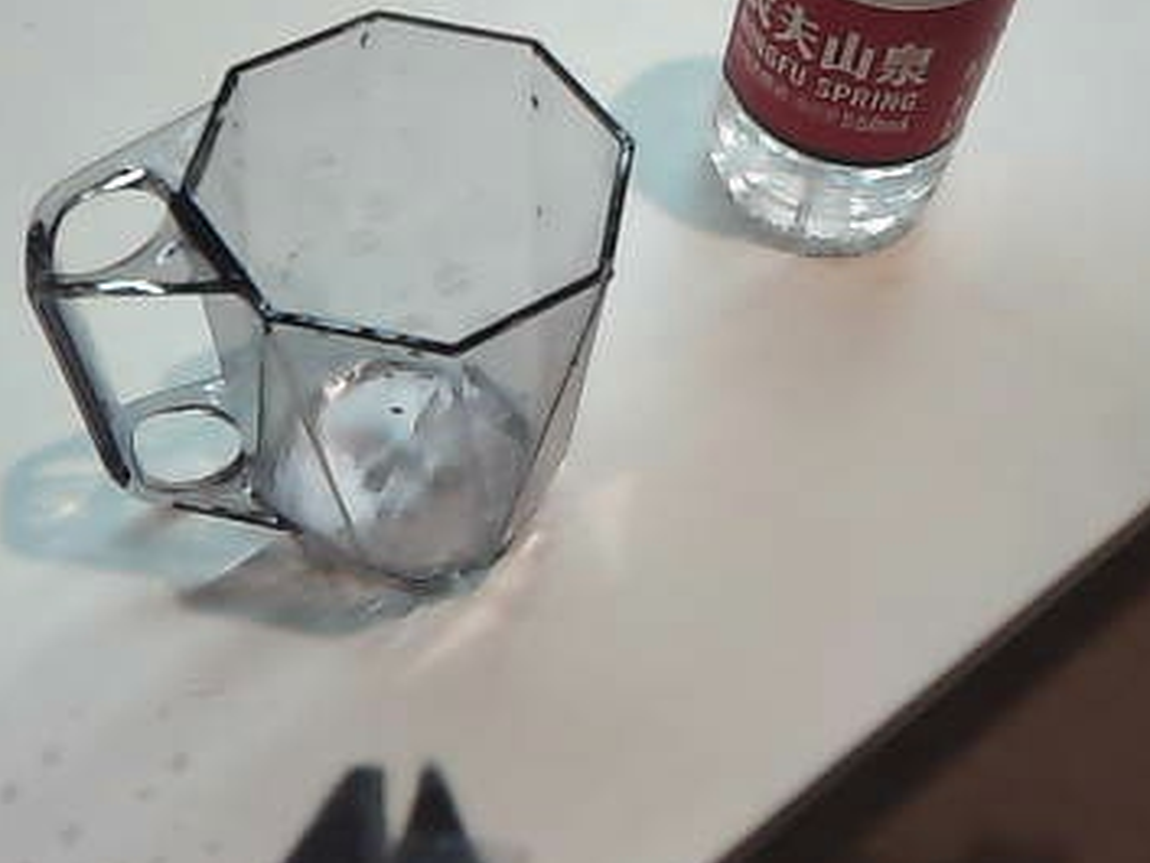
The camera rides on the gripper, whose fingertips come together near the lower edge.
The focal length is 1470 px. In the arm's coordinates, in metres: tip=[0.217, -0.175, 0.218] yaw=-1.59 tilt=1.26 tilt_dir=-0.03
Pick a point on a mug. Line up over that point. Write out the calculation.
Mug: pixel (366, 297)
Going straight down, the gripper lands: below the image
Offset right in the image ≈ -0.022 m
Offset up in the image ≈ 0.173 m
Image right, in the arm's axes = (cos(yaw), sin(yaw)) = (cos(-1.59), sin(-1.59)) = (-0.019, -1.000)
Image up, in the arm's axes = (-sin(yaw), cos(yaw)) = (1.000, -0.019)
Move = offset right * image right + offset up * image up = -0.022 * (-0.019, -1.000) + 0.173 * (1.000, -0.019) = (0.173, 0.019) m
Goal = tip + move = (0.217, -0.175) + (0.173, 0.019) = (0.390, -0.156) m
Length of the move = sqrt(0.173^2 + 0.019^2) = 0.174 m
Lined up before the move (within 0.02 m)? 0.174 >= 0.02, so no
